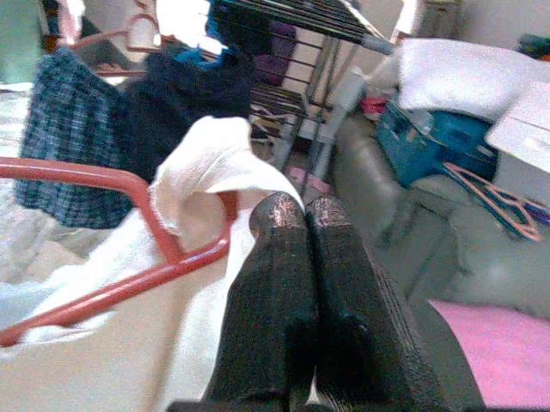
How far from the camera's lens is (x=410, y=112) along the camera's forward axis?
116.5 cm

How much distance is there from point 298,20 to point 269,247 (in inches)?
26.73

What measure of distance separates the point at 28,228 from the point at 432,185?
1.230 m

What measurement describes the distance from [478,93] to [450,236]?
1.384 feet

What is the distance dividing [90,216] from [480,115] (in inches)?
40.56

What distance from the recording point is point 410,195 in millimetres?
995

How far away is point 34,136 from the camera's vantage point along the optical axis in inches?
22.62

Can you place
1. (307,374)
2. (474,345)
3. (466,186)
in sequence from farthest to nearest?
(466,186)
(474,345)
(307,374)

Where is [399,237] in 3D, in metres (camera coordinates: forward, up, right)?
(1.045, -0.101, 0.373)

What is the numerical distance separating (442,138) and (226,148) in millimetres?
1004

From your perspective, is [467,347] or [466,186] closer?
[467,347]

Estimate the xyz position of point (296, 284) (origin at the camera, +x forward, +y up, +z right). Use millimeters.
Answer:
(61, -14, 4)

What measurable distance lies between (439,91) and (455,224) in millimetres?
405

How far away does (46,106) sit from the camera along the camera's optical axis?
0.545 m

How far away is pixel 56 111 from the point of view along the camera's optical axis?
55.1 cm

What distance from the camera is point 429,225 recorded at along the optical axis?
92.6 centimetres

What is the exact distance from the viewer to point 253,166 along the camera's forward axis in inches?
4.54

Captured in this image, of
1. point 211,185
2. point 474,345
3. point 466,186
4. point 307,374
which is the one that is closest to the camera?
point 307,374

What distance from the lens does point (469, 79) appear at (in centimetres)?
96.1

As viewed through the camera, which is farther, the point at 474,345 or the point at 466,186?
the point at 466,186

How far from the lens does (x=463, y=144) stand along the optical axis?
973mm

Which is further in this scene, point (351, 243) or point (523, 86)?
point (523, 86)

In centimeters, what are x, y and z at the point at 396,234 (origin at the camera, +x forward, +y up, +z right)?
(105.4, -9.5, 36.9)
